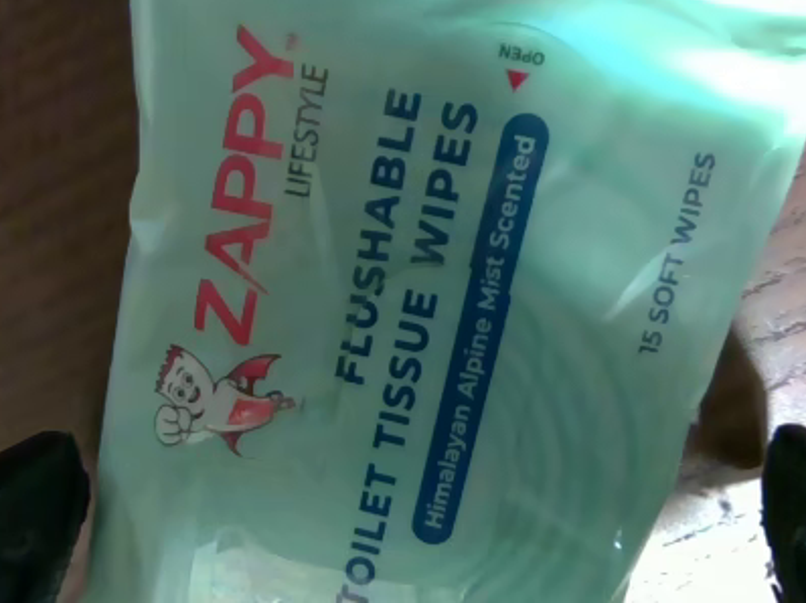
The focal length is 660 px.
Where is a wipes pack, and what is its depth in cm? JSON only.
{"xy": [450, 260], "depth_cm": 7.0}
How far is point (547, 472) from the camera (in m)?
0.075
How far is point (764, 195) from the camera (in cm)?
7.2
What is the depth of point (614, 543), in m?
0.078
